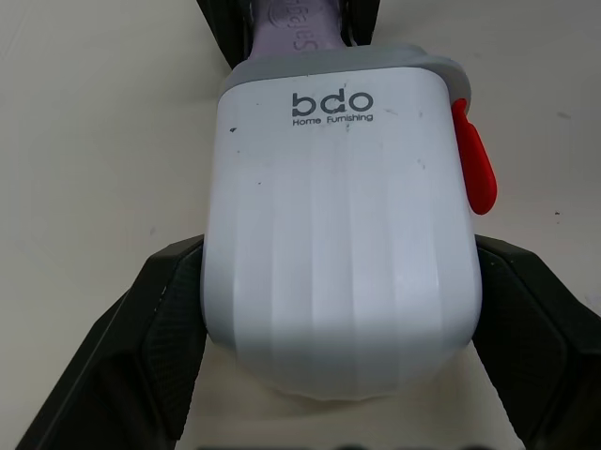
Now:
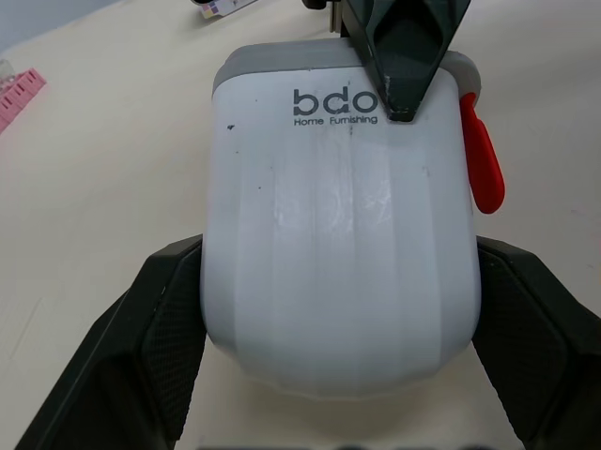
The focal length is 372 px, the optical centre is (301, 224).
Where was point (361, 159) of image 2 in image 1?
moved
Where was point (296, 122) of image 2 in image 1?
moved
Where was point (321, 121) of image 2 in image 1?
moved
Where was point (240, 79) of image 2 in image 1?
moved
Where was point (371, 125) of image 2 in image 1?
moved
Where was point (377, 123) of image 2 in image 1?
moved
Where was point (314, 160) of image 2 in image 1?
moved
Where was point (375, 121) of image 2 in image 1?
moved
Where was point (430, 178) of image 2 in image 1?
moved
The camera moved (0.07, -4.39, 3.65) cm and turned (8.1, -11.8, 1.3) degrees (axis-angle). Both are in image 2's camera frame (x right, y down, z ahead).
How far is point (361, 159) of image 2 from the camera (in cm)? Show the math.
In image 1: it moved, so can't triangulate
Estimated depth ~ 7.8 cm
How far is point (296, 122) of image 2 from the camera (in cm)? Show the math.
In image 1: it moved, so can't triangulate
Estimated depth ~ 8.4 cm
